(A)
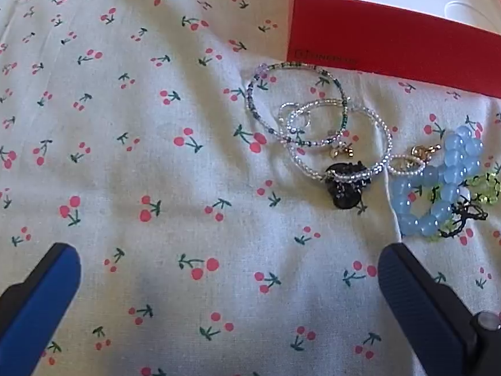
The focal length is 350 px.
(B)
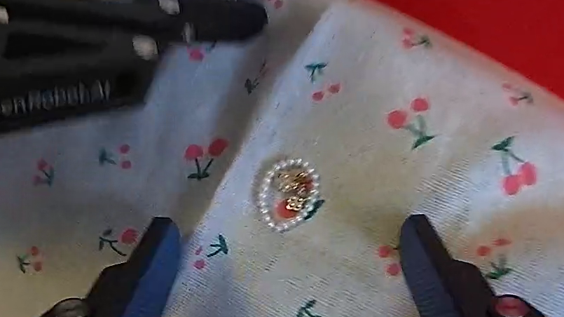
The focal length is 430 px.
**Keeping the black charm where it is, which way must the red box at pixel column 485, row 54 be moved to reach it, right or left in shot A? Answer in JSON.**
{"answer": "left"}

